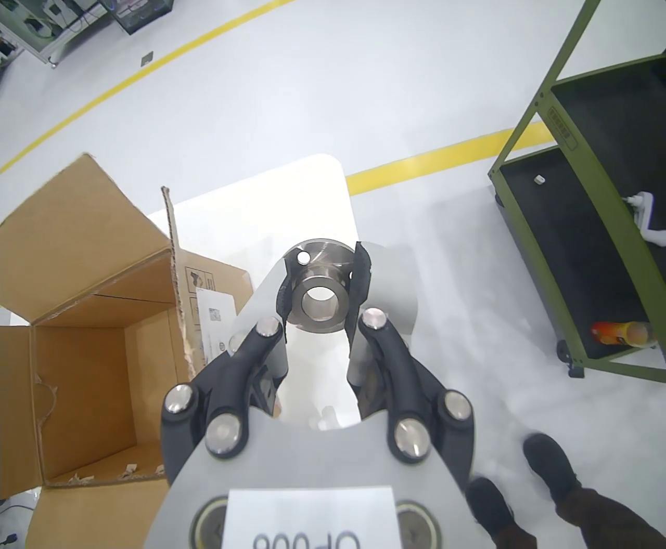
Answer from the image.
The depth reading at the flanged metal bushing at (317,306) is 13.0 cm.
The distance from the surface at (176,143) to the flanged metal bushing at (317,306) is 180.1 cm.
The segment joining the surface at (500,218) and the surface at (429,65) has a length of 81.6 cm.
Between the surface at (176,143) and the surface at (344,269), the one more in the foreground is the surface at (344,269).
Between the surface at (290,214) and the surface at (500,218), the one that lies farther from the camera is the surface at (500,218).
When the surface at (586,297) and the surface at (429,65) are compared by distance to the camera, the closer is the surface at (586,297).
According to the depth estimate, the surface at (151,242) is 28.6 cm from the camera.
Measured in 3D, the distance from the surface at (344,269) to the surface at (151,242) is 26.2 cm.
